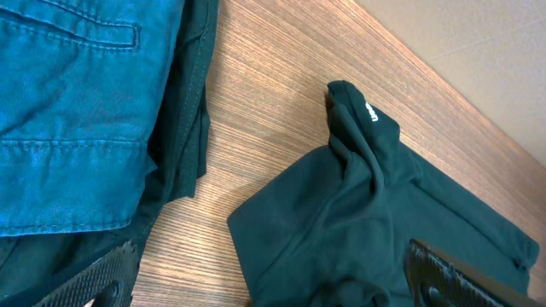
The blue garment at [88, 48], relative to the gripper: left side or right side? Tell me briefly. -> Looks like left.
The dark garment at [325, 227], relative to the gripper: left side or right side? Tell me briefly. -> Looks like right.
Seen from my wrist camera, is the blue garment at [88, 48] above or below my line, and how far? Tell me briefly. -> 0.060 metres up relative to the gripper axis.
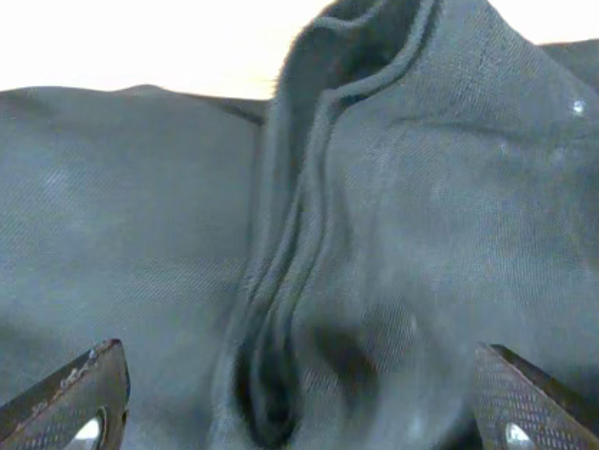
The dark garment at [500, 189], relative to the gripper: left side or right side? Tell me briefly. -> Looks like right.
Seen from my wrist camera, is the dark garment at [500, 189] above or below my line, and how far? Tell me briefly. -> 0.011 metres up relative to the gripper axis.
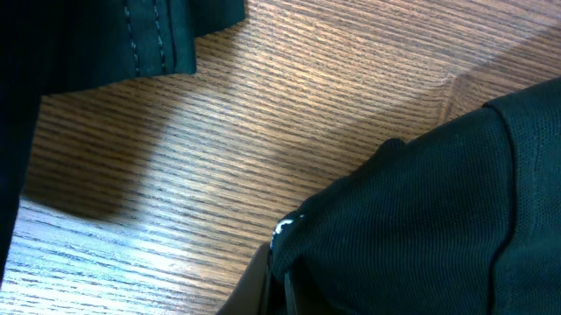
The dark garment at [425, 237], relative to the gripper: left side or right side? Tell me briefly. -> Looks like right.
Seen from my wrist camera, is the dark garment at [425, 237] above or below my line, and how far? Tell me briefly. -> 0.004 metres up relative to the gripper axis.
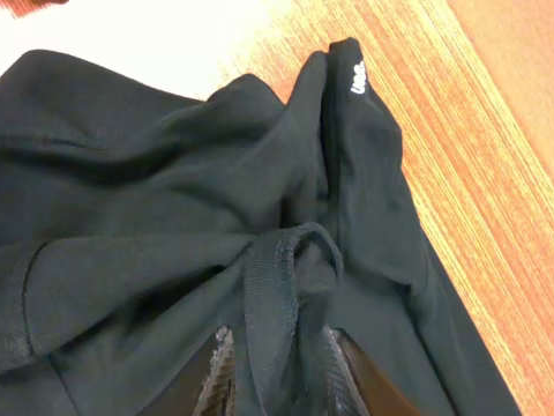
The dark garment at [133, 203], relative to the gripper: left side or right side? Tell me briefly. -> Looks like left.
